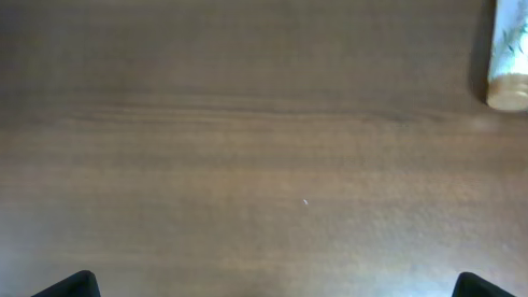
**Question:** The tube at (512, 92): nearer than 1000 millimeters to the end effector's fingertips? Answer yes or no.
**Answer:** yes

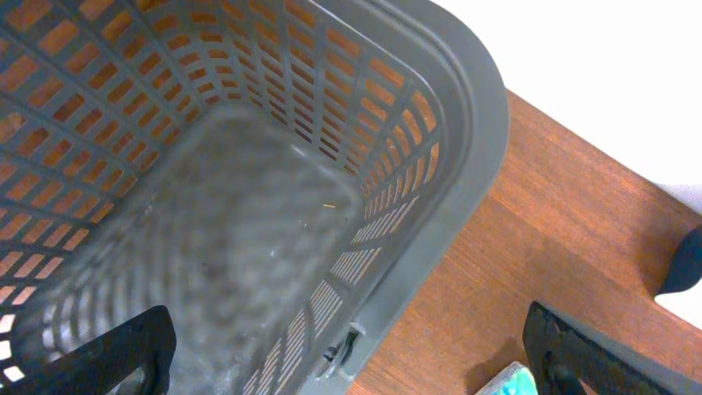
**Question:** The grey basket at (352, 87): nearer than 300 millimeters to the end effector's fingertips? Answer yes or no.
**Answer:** yes

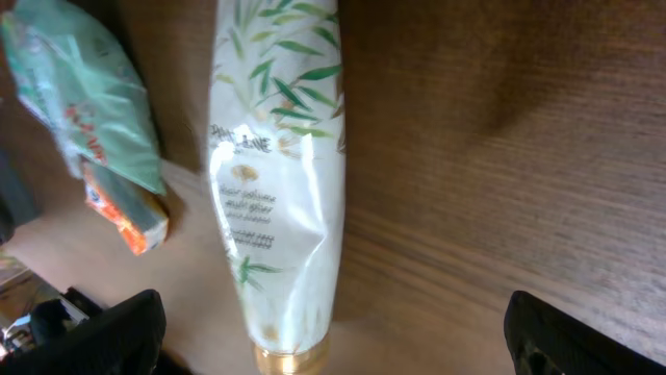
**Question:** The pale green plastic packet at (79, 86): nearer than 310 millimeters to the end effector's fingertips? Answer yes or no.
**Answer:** yes

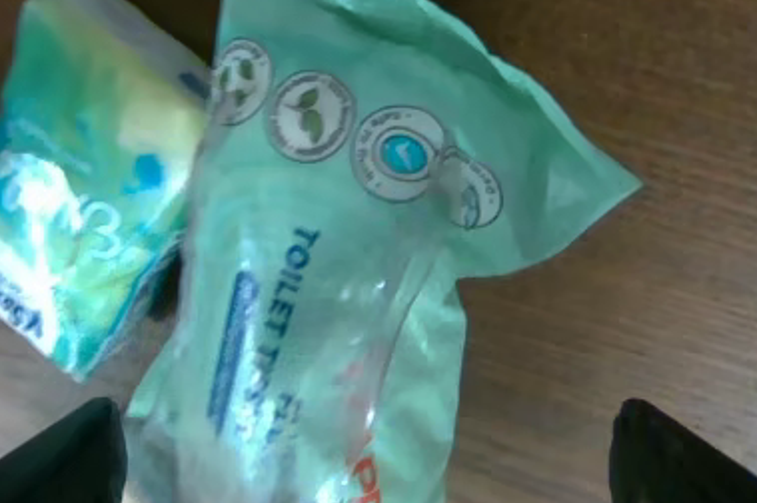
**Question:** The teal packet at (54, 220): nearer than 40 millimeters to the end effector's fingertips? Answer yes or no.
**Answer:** no

